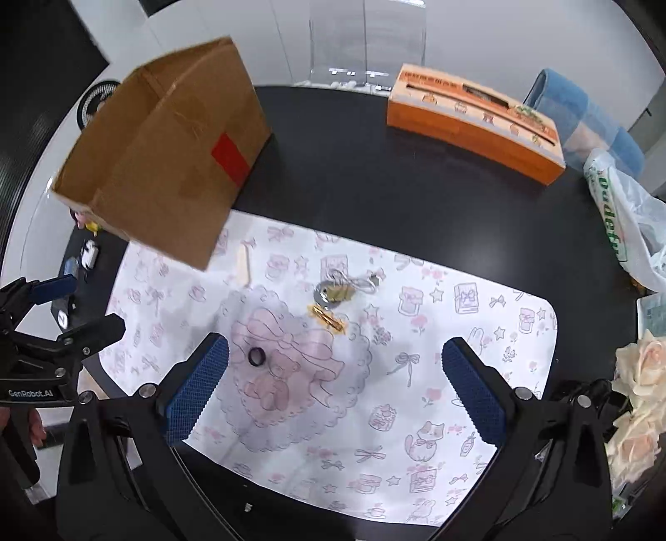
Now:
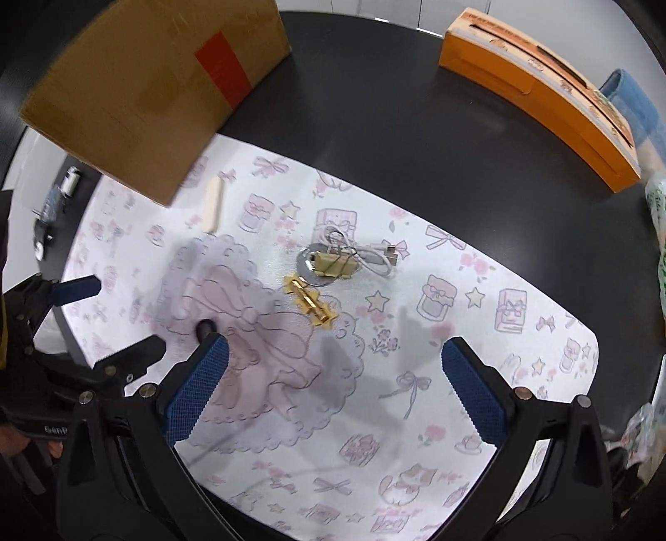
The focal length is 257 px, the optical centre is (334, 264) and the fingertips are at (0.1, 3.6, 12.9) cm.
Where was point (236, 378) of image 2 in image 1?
[284, 385]
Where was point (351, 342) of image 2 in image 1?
[360, 341]
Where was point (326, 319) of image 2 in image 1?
[341, 328]
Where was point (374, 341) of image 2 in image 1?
[374, 337]
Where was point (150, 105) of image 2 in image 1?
[185, 196]
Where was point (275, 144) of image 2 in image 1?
[279, 214]
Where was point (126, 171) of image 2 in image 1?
[173, 247]
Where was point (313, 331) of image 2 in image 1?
[333, 339]
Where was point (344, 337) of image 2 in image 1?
[354, 338]
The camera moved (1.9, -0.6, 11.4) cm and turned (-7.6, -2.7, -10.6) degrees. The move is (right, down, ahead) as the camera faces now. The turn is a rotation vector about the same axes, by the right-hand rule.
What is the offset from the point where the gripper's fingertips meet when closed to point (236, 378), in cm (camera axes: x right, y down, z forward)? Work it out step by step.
Match in image 1: (284, 385)
Lens distortion: too large to triangulate
Estimated depth ≈ 21.8 cm
Right of the camera ≈ -9.5 cm
Down from the camera ≈ 11.1 cm
From the fingertips = (right, down, depth) - fingertips = (-9.5, 11.1, 21.8) - (0.1, 3.6, 12.9) = (-9.6, 7.5, 8.9) cm
Would closing now pinch that exact spot? no
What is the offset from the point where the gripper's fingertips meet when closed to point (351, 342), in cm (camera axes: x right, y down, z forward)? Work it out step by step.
Match in image 1: (360, 341)
Lens distortion: small
Without the rotation = (360, 341) rotated by (7.6, 2.7, 10.6) degrees = (360, 310)
Disparity in y = 310 - 342 = -32 px
Pixels from centre = 310 - 264 = 46 px
Depth = (focal length × move down - pixels from centre × move ahead) / disparity = (257 × (-0.6) - 46 × 11.4) / (-32) = (-154.2 - 524.4) / (-32) = -678.6 / (-32) = 21.2 cm
Right of the camera ≈ 1.5 cm
Down from the camera ≈ 6.7 cm
From the fingertips = (right, down, depth) - fingertips = (1.5, 6.7, 21.2) - (0.1, 3.6, 12.9) = (1.4, 3.1, 8.3) cm
Would closing now pinch that exact spot? no
